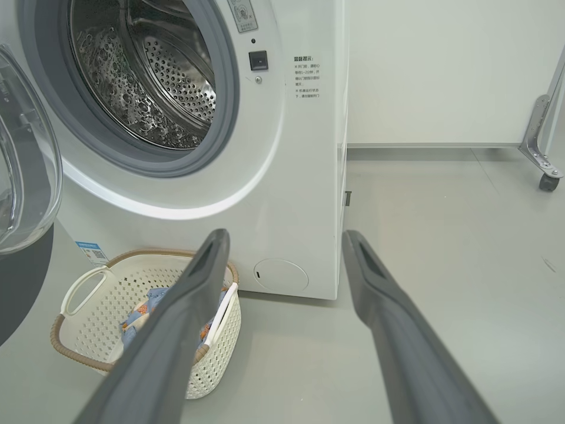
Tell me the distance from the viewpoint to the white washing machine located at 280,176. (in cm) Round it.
40

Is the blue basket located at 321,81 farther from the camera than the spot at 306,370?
blue basket not visible

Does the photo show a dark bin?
no

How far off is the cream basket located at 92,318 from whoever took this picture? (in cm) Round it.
49

